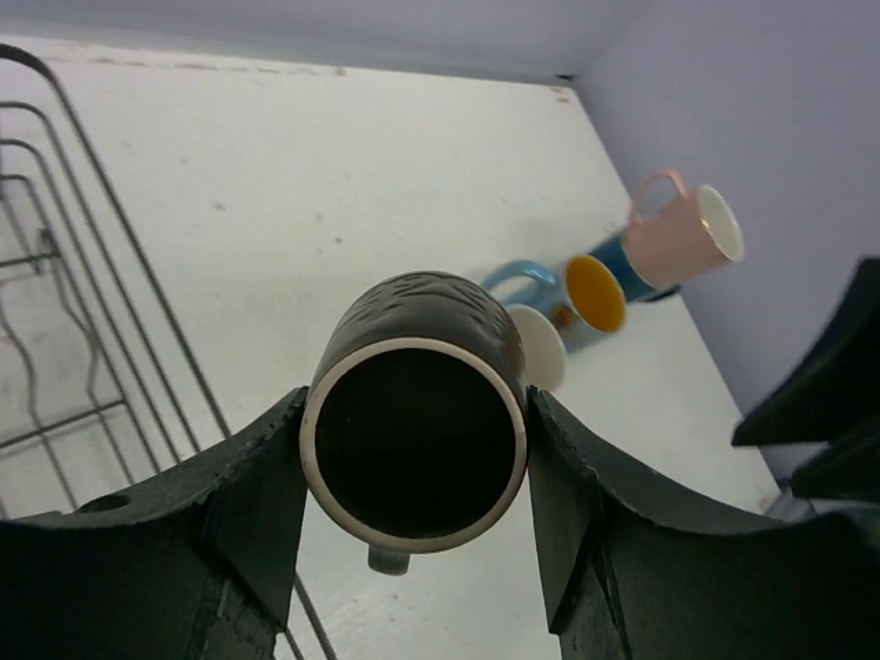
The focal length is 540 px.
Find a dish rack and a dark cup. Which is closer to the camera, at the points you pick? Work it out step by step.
Dish rack: at (107, 398), depth ≈ 35.6 cm
Dark cup: at (414, 450), depth ≈ 13.0 cm
Depths: 13.0 < 35.6
Closer to the camera: dark cup
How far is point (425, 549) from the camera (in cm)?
11.8
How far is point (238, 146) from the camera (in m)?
0.482
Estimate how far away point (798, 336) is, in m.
0.768
